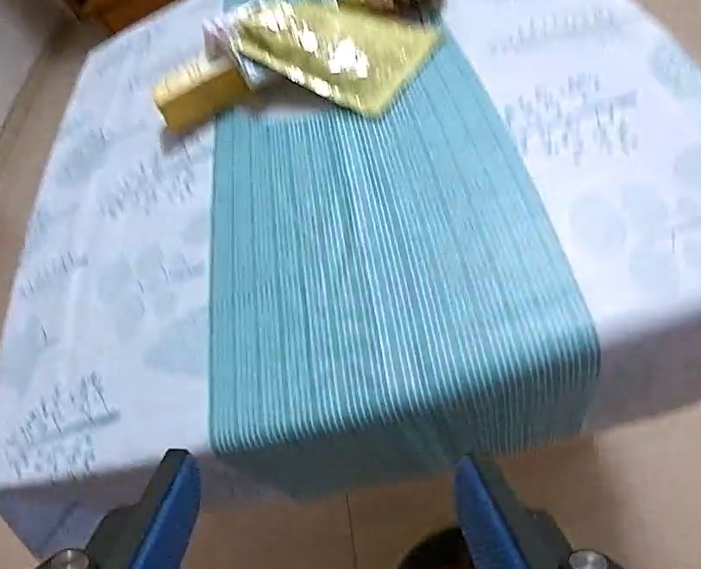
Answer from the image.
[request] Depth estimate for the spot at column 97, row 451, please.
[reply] 31.8 cm
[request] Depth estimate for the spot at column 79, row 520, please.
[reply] 39.9 cm
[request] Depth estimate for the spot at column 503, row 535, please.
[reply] 8.2 cm
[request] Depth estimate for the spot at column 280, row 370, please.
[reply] 30.7 cm
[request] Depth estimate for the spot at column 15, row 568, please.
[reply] 102.0 cm
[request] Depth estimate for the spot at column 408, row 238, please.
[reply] 32.6 cm
